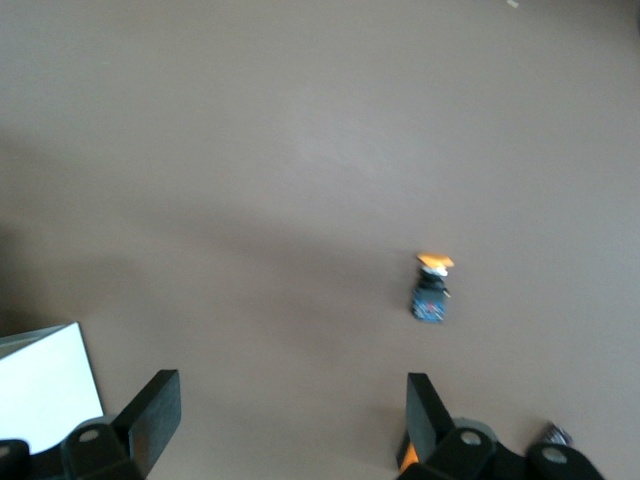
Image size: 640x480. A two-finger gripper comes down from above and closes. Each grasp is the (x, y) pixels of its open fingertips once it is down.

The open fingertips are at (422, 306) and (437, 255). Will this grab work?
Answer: No

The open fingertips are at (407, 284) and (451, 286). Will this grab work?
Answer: Yes

